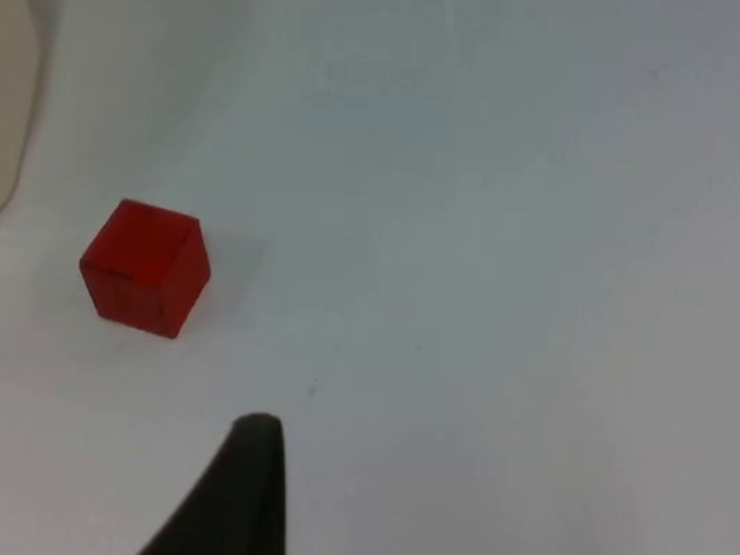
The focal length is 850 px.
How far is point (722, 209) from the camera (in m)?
0.492
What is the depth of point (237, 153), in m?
0.544
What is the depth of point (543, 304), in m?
0.455
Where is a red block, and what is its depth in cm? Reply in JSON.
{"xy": [146, 266], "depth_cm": 42.8}
